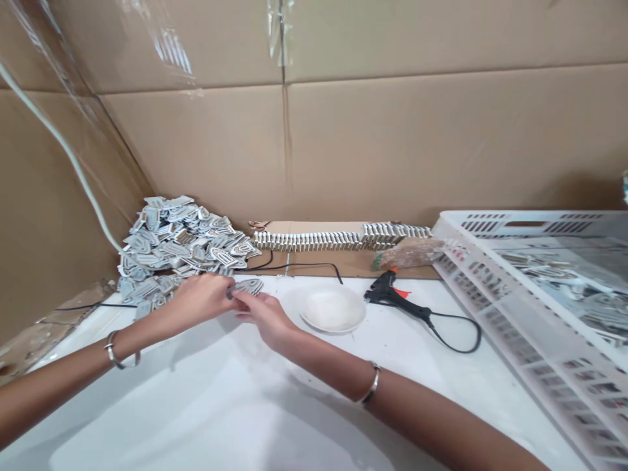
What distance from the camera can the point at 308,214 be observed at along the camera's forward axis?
545 millimetres

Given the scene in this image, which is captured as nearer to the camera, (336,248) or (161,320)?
(161,320)

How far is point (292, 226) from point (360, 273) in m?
0.310

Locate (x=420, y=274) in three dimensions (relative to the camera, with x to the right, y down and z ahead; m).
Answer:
(0.236, 0.119, 0.512)

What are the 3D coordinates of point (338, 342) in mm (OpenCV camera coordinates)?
(37, 239, 355)

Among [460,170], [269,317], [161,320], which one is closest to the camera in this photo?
[161,320]

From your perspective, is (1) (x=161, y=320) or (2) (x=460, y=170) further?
(2) (x=460, y=170)

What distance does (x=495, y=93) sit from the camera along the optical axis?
1.370 ft

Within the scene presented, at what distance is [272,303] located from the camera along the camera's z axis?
0.310m

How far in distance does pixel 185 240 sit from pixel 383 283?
1.524 ft

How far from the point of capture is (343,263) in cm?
52.5

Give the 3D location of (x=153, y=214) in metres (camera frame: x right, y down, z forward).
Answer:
(-0.357, -0.063, 0.406)

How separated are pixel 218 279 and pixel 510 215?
0.632 m

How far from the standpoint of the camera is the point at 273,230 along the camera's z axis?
26.85 inches

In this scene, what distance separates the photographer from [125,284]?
1.302ft

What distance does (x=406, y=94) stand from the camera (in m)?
0.391

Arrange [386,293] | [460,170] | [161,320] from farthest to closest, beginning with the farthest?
1. [460,170]
2. [386,293]
3. [161,320]

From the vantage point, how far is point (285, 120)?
1.248 ft

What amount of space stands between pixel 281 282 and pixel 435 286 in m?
0.331

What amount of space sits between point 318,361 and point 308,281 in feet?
0.749

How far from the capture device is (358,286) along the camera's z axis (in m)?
0.455

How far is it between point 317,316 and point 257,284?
0.127 m
